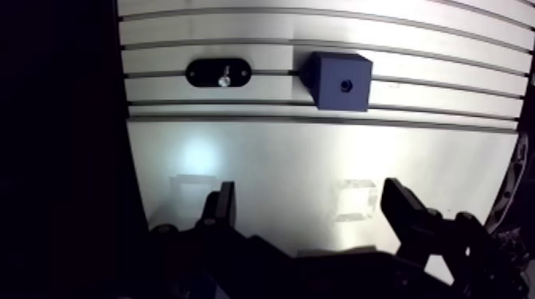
A tray lid slides in from the camera's right side. Which is hidden last: the bolt near column 225, row 77 or the blue block near column 341, row 82? Answer: the bolt
Rotate this picture by 180°. Which side is the blue block near column 341, row 82 on relative to the bolt near column 225, row 77, right or left? Answer: left
